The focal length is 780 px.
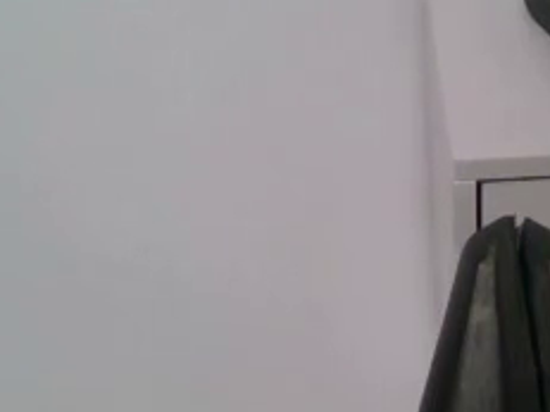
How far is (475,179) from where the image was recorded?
0.27 m

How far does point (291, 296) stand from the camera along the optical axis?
0.65 metres

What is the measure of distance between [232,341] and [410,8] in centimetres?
32.0

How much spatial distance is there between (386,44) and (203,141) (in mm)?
148

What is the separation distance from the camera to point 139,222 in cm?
62.5

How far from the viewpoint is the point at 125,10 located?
0.54 m

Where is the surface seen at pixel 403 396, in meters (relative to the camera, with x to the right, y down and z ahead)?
(0.116, 0.174, 0.696)

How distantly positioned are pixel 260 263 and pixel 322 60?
17.6cm

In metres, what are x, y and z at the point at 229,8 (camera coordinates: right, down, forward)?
(-0.026, -0.126, 0.533)

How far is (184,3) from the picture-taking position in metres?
0.54

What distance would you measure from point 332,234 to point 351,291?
58 mm

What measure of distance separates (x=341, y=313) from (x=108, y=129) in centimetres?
22.8

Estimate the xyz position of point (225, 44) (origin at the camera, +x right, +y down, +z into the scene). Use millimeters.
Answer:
(-30, -106, 545)

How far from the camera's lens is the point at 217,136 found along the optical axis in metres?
0.58

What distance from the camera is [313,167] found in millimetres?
583

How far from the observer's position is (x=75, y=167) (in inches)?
23.83

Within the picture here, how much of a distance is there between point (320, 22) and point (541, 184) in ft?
0.94

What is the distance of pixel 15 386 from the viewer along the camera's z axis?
2.395 ft
